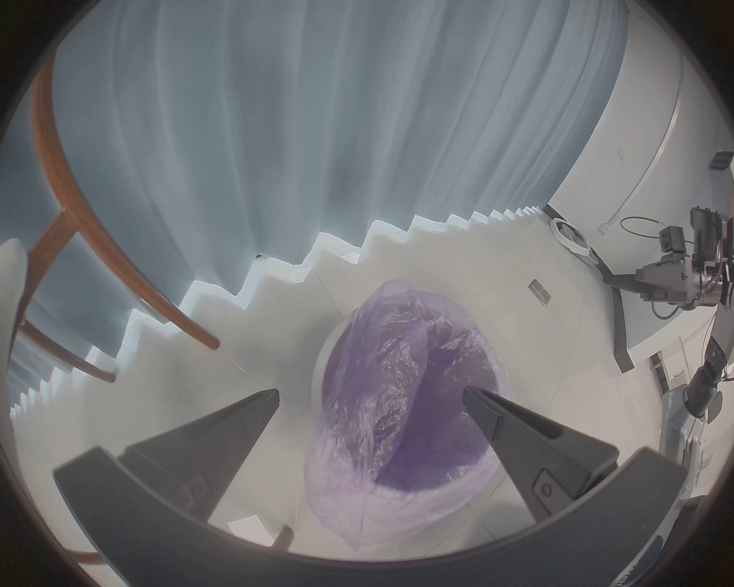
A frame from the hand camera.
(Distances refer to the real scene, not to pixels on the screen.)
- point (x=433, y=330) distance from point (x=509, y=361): 46 cm
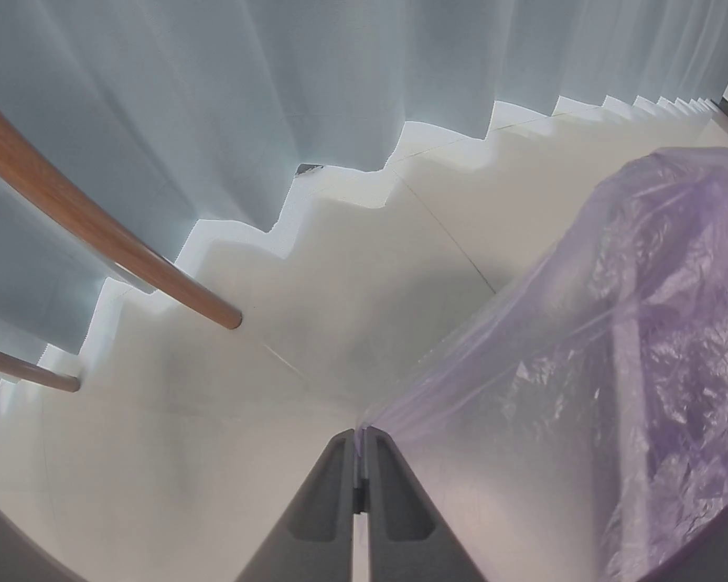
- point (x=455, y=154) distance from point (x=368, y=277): 29 cm
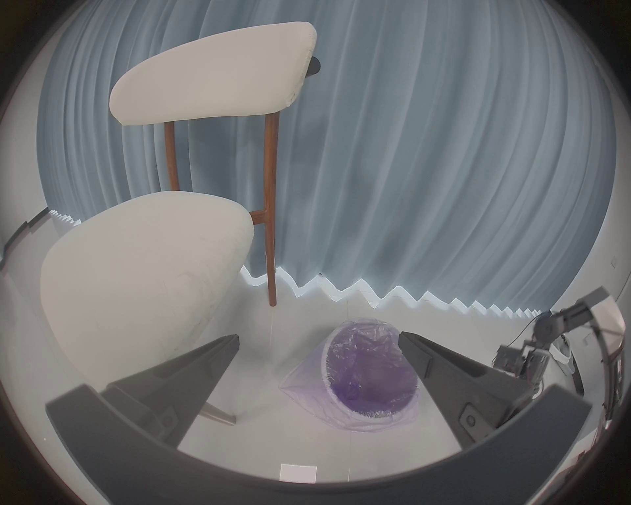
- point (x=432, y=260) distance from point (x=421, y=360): 75 cm
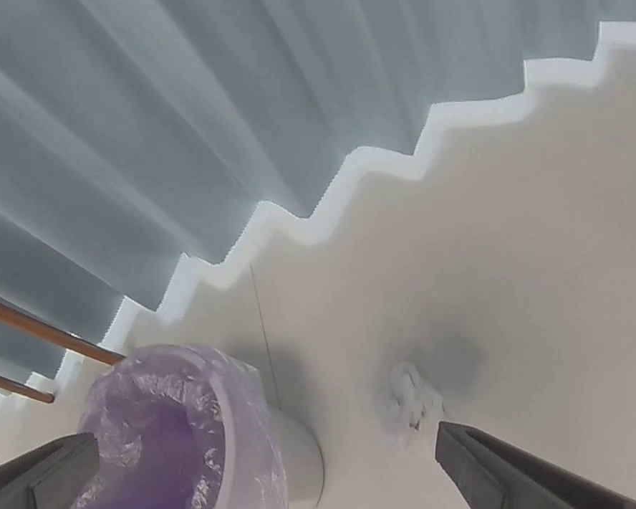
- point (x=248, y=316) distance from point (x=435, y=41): 57 cm
